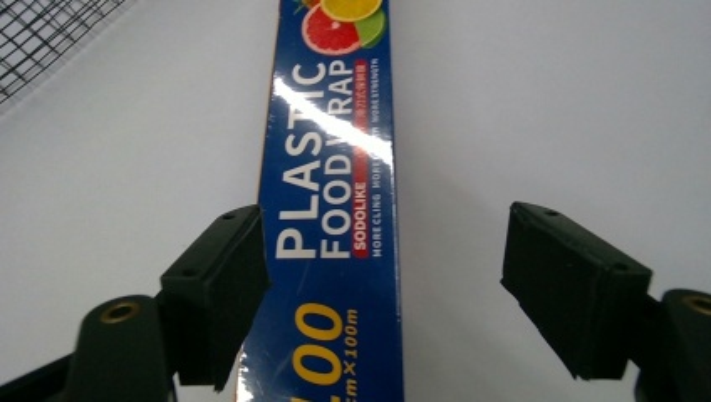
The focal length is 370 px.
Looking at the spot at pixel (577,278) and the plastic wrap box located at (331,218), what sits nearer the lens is the spot at pixel (577,278).
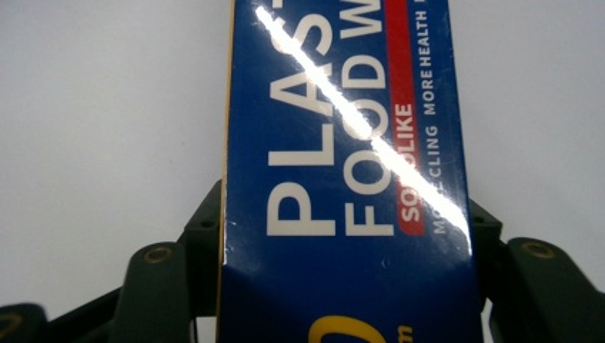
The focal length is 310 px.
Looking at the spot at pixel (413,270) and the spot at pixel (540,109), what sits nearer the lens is the spot at pixel (413,270).
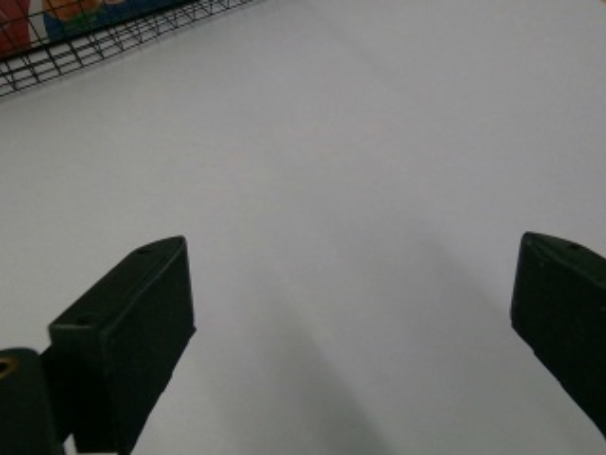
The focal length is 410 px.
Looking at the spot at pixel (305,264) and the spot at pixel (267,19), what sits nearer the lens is the spot at pixel (305,264).
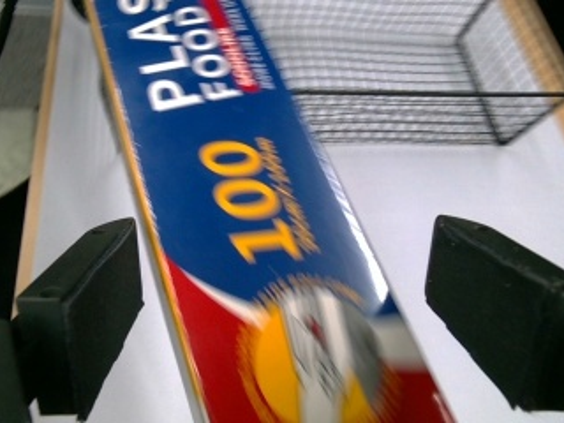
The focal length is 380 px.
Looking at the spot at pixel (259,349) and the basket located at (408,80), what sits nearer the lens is the spot at pixel (259,349).
